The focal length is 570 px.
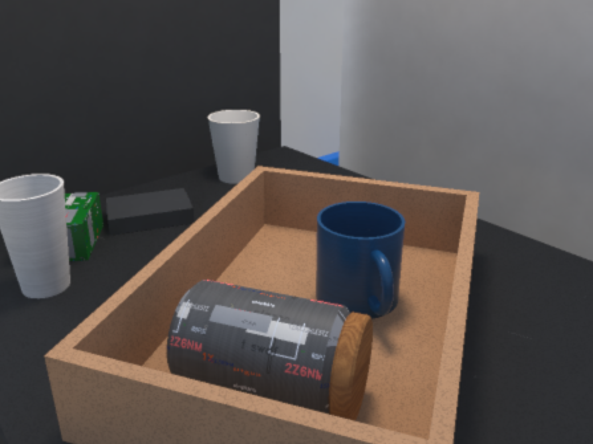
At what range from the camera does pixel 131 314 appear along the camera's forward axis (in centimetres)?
45.0

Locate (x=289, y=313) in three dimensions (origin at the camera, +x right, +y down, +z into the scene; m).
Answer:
(-0.005, 0.064, 0.404)

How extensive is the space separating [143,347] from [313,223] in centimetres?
28.4

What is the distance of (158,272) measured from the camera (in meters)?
0.481

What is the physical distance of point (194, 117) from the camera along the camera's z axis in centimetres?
89.6

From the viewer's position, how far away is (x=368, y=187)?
2.144 feet

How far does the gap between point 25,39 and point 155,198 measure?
0.840ft

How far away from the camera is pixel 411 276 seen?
0.608 meters

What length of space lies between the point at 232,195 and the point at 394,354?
243mm

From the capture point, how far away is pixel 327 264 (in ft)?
1.739

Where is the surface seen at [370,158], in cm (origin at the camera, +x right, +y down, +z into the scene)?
(13.8, -11.9, 106.5)

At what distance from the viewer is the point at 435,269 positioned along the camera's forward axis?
62.1cm

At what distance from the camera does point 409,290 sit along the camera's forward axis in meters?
0.583

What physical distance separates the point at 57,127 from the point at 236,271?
1.142 ft

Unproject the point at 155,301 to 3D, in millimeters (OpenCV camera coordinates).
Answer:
(-119, 67, 484)

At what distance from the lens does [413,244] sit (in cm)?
66.6
